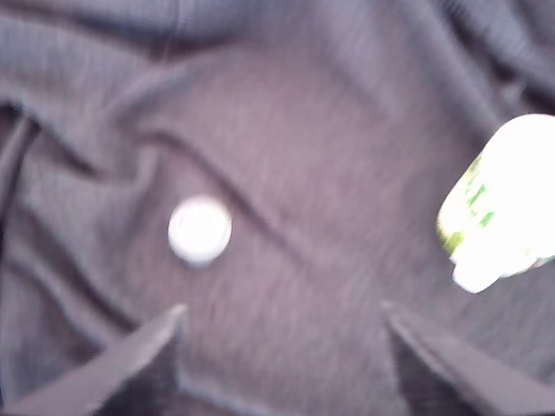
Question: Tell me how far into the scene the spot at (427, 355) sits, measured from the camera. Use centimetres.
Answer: around 10.4 centimetres

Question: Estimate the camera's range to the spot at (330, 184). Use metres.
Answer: around 0.318 metres

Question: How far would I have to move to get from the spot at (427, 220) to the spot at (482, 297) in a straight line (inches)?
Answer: around 2.2 inches

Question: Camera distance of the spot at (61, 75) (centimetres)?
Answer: around 30.4 centimetres

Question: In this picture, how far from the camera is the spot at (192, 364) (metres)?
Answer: around 0.263 metres

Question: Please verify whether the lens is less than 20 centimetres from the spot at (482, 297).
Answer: nope

